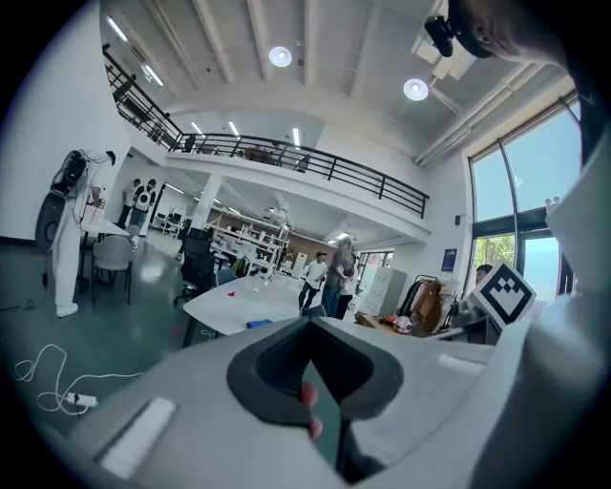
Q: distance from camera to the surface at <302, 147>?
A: ~2.977 m
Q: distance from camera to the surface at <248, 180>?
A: ~2.792 m
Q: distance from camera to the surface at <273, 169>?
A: ~2.710 m
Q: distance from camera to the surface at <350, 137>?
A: ~3.162 m
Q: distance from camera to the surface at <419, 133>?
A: ~2.466 m
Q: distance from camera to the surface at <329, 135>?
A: ~3.148 m
